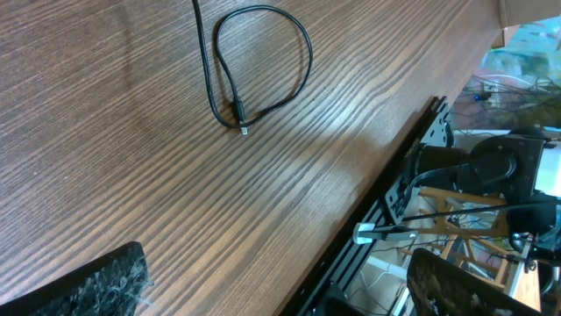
Estimate the distance that separates point (297,157) and point (358,76).
A: 29.3 cm B: 14.0 cm
=> B
Which one's further back, point (47,133) or point (358,76)?
A: point (47,133) B: point (358,76)
=> B
Find the distance between point (191,261) and the camera.
A: 15.3 cm B: 24.2 cm C: 6.1 cm D: 9.6 cm
=> B
Where along the depth axis is point (279,73), counting from the camera?
A: 27.8 cm B: 10.6 cm C: 6.5 cm D: 17.1 cm
=> A
distance from point (191,261) to point (188,180)?
A: 7.1 cm B: 1.8 cm C: 2.8 cm D: 4.5 cm
=> A
What's the as-the-crow-flies distance from point (485,140) to point (279,73)?
A: 12.3 cm B: 26.7 cm
=> B
From the camera's point of view, is point (188,180) or point (297,157) farther away?
A: point (297,157) B: point (188,180)
=> A
Report the depth value at point (485,140).
A: 55.6 cm B: 34.4 cm C: 89.7 cm D: 144.7 cm
=> B
